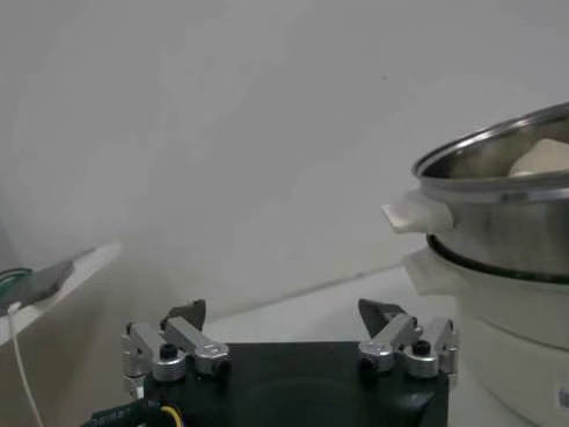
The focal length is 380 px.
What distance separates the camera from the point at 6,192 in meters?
0.700

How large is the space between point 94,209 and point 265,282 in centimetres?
35.4

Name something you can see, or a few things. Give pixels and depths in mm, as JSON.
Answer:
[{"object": "steamer", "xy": [538, 233], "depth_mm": 250}]

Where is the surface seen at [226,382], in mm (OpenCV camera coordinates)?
(-23, 67, 149)

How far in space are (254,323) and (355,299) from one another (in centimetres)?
18.0

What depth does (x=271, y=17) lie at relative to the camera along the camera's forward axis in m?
0.617

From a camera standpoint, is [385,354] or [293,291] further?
[293,291]

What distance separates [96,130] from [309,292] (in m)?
0.489

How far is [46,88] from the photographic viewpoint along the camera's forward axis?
2.152ft

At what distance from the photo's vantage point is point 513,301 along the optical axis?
0.286m

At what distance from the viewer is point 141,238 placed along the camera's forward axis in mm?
710

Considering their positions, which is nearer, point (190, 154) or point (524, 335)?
point (524, 335)

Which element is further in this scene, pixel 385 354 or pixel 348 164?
pixel 348 164

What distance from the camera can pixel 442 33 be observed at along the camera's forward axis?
0.615 metres

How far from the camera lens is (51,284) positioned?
41.9 cm

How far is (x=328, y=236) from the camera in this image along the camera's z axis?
0.698 metres

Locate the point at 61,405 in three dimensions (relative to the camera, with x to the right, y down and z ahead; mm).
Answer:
(-492, 423, 803)

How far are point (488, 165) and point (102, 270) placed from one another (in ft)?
2.219
